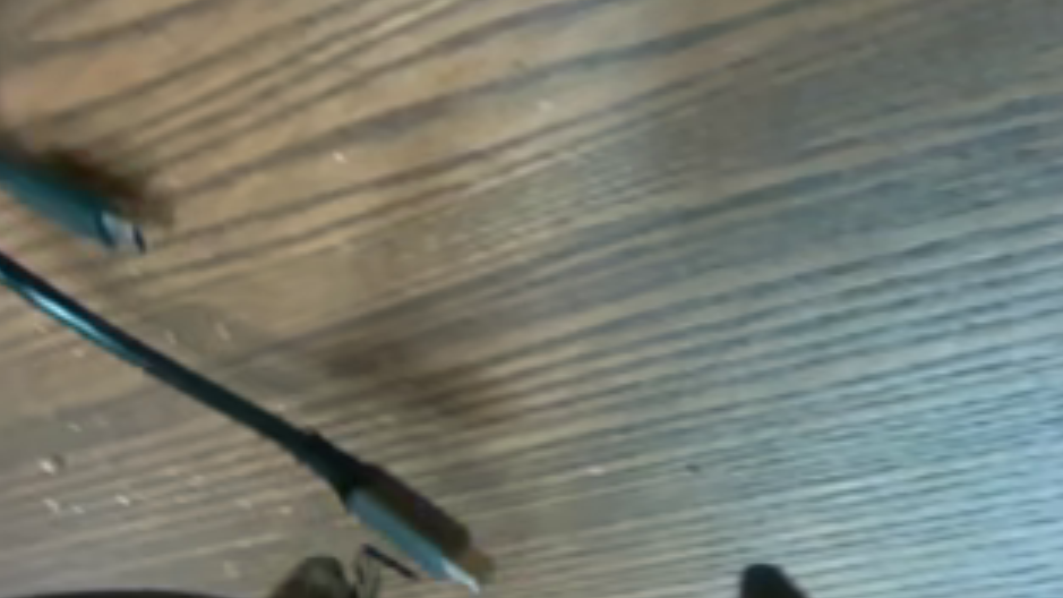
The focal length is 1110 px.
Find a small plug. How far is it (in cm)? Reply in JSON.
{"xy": [392, 507], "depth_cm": 22.4}
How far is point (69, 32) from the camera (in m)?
0.207
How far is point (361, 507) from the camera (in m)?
0.225
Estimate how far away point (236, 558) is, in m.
0.245
